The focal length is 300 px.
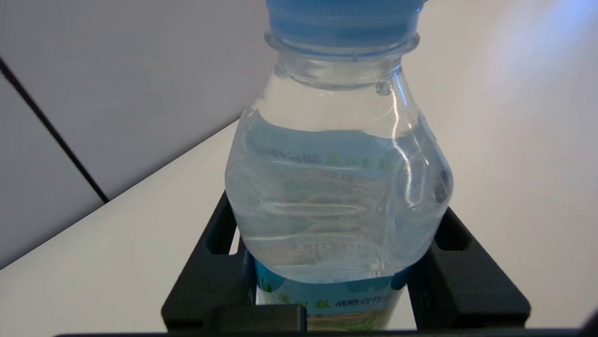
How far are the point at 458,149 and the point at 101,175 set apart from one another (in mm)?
300

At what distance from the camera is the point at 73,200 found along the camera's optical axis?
214 millimetres

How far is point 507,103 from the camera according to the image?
329 millimetres

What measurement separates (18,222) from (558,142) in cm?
44.0

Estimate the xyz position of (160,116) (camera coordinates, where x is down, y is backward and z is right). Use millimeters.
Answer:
(-44, -237, -113)

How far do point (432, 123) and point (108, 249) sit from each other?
301 millimetres

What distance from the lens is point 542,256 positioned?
20.2 centimetres

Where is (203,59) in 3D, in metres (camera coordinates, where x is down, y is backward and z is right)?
(-0.092, -0.243, -0.081)

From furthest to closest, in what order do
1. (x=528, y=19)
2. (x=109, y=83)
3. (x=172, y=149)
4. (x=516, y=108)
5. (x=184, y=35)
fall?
1. (x=528, y=19)
2. (x=516, y=108)
3. (x=172, y=149)
4. (x=184, y=35)
5. (x=109, y=83)

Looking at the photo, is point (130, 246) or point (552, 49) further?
point (552, 49)

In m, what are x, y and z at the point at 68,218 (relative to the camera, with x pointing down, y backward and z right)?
(0.033, -0.218, -0.172)

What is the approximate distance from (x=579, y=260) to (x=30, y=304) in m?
0.35

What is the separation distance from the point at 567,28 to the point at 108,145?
648 mm

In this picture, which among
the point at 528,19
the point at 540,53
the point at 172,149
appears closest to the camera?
the point at 172,149

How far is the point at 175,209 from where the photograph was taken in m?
0.23

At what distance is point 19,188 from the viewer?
0.18 m

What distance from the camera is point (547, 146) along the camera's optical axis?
0.28 m

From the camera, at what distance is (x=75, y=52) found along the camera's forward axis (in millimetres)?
175

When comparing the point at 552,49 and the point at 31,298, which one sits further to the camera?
the point at 552,49

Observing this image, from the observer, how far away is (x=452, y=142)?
28.5 cm

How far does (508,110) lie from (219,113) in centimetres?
30.1

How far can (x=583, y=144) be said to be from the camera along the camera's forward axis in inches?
11.03

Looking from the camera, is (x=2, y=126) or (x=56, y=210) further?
(x=56, y=210)
